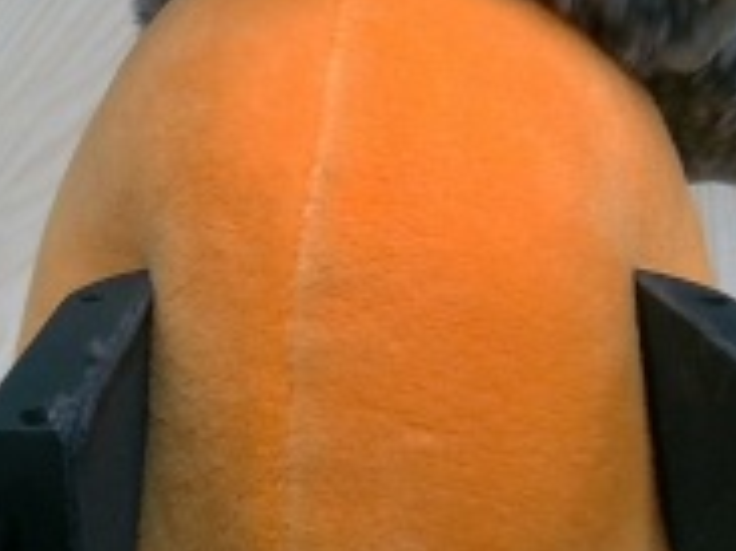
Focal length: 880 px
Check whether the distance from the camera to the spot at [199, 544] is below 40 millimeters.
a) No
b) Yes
a) No
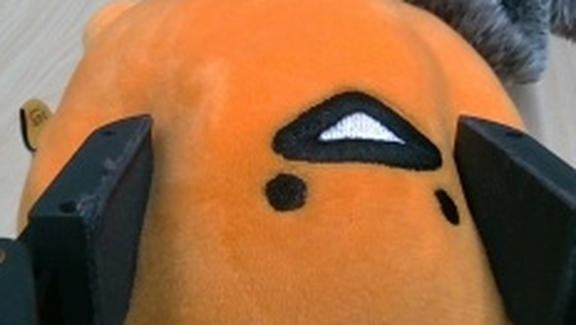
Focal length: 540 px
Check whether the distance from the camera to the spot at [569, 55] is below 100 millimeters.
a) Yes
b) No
b) No
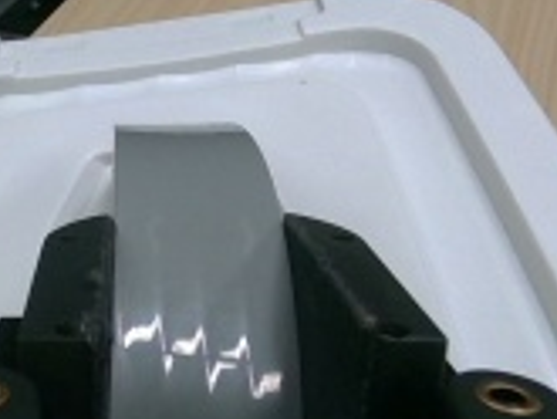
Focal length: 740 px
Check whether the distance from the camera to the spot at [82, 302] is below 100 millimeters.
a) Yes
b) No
a) Yes
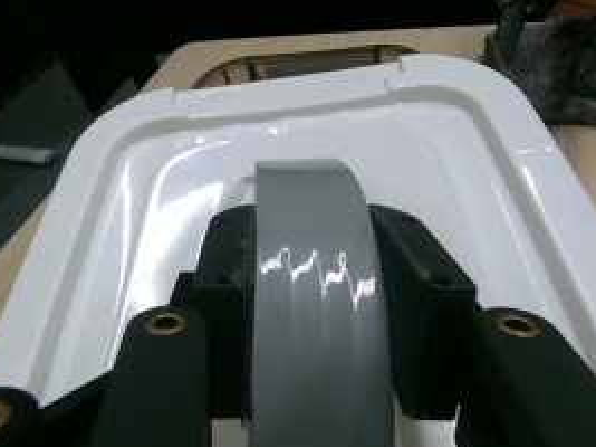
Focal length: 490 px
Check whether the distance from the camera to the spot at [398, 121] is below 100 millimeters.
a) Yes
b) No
b) No
